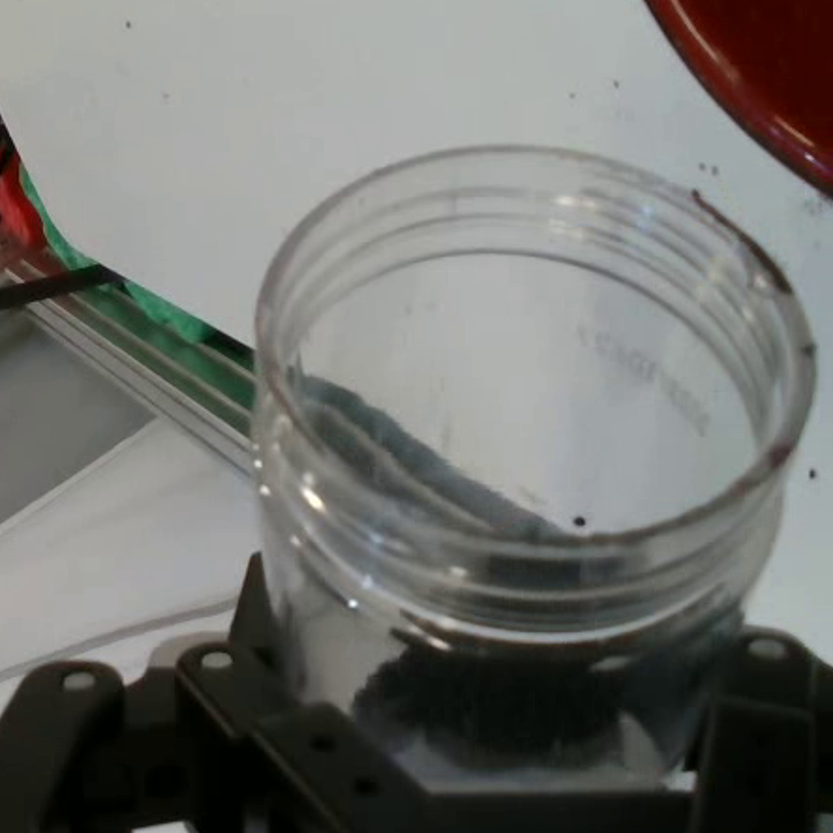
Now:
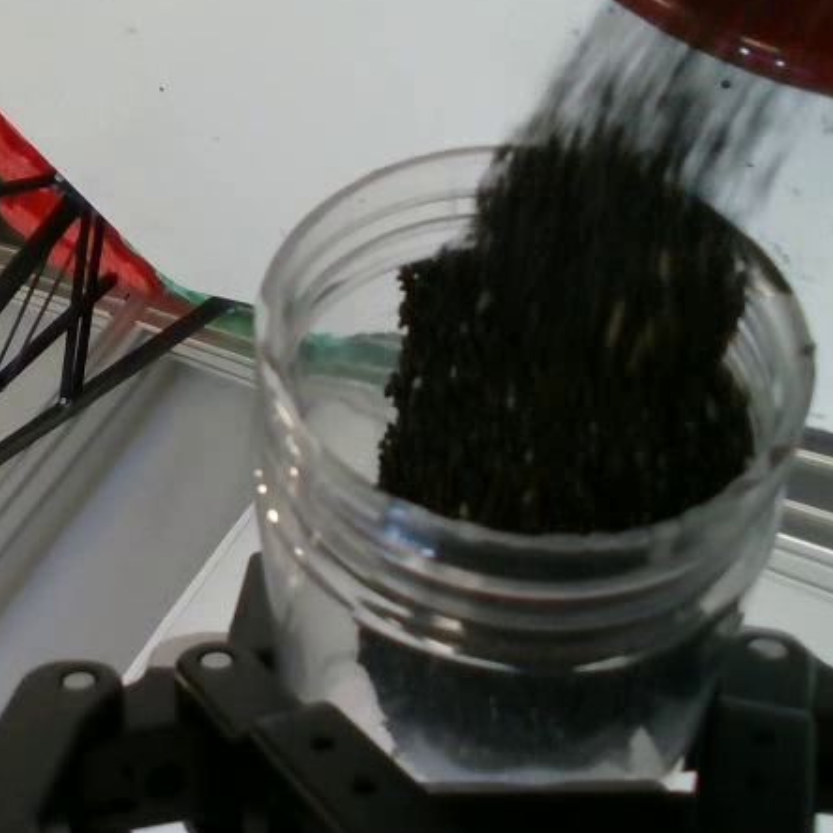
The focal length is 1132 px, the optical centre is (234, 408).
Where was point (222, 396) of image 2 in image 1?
[66, 370]
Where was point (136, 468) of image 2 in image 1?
out of view
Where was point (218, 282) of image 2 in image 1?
[109, 249]
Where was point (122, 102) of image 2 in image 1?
[82, 27]
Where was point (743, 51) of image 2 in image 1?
[774, 131]
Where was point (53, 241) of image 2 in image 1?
out of view
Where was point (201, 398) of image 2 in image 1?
[44, 365]
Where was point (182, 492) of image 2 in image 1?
out of view
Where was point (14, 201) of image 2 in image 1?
out of view
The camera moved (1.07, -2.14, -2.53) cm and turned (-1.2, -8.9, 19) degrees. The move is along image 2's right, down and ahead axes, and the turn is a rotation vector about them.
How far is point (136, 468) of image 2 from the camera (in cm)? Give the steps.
Same point in image 1: out of view, so can't triangulate
Estimated depth ~ 114.2 cm
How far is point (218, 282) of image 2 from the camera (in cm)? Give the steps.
Same point in image 1: (109, 249)
Lens distortion: small
Corrected for the turn = (109, 249) rotated by (1.2, 8.9, -19) degrees = (234, 247)
Parallax in y = 247 - 282 = -35 px
Pixels from centre = 247 - 408 = -161 px
Depth = (focal length * move down - pixels from centre * move ahead) / parallax = (1132 * (-2.14) - (-161) * (-2.53)) / (-35) = (-2422.48 - 407.33) / (-35) = -2829.81 / (-35) = 80.9 cm
